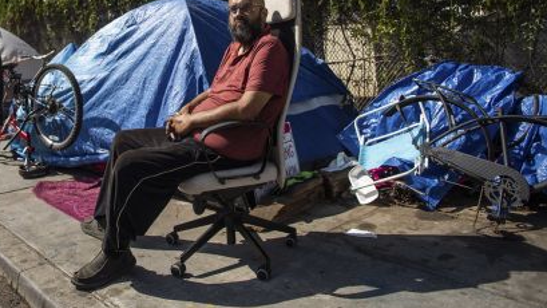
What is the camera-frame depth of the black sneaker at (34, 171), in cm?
579.3
